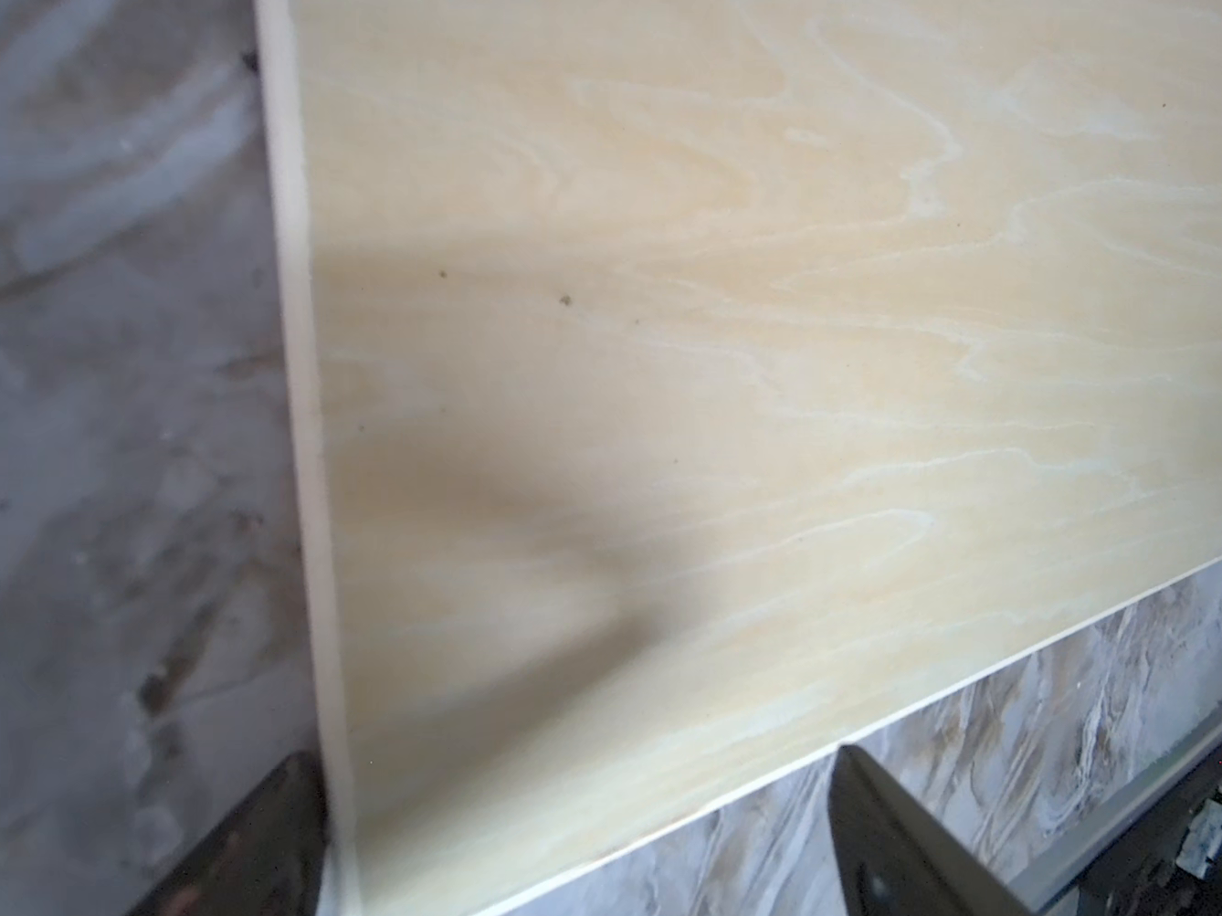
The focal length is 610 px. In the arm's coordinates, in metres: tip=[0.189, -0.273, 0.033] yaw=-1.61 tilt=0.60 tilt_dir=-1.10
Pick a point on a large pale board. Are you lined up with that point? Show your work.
Large pale board: pixel (821, 203)
Spot straight below the gripper: (532, 707)
Error right in the picture ≈ 0.056 m
Error up in the picture ≈ 0.084 m
Picture right, in the arm's axes = (cos(yaw), sin(yaw)) = (cos(-1.61), sin(-1.61)) = (-0.039, -0.999)
Picture up, in the arm's axes = (-sin(yaw), cos(yaw)) = (0.999, -0.039)
Move = error right · picture right + error up · picture up = 0.056 · (-0.039, -0.999) + 0.084 · (0.999, -0.039) = (0.082, -0.059) m
New position = tip + move = (0.189, -0.273) + (0.082, -0.059) = (0.271, -0.332) m
Length of the move = √(0.082² + (-0.059)²) = 0.101 m
Lined up (within 0.02 m)? 0.101 ≥ 0.02, so no
